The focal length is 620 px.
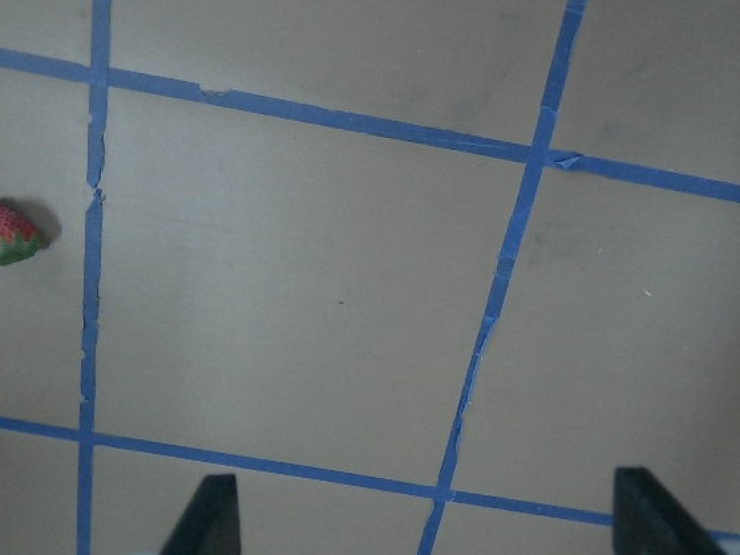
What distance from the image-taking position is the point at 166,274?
0.37m

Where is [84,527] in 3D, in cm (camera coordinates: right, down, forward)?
(-20.3, 17.8, 44.3)

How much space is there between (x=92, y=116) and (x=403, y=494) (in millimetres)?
309

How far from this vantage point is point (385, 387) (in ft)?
1.30

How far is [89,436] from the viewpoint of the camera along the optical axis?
16.31 inches

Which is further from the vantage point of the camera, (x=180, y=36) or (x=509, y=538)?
(x=509, y=538)

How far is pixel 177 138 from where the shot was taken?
1.123 feet

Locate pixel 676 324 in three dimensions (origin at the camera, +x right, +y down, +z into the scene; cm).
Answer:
(18.8, 2.9, 37.6)

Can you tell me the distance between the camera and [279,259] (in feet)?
1.20

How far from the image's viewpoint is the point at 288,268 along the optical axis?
36.9 cm

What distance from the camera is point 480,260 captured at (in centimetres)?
36.4

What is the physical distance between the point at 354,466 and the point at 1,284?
0.820 ft

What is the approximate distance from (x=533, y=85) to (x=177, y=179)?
0.669 feet

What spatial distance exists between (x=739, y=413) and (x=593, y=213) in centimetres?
17.3

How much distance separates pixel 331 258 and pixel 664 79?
20.7 centimetres

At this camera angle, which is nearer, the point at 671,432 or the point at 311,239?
the point at 311,239

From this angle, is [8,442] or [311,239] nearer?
[311,239]

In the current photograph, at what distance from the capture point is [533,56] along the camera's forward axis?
0.32 m

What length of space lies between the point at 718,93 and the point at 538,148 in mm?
98

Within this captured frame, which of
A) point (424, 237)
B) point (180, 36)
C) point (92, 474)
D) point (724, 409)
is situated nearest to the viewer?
point (180, 36)

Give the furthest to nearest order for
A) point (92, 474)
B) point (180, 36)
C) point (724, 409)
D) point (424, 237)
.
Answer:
point (92, 474)
point (724, 409)
point (424, 237)
point (180, 36)

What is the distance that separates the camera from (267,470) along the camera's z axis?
16.59 inches

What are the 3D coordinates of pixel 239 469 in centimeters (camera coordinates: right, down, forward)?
(-8.8, 13.0, 42.2)
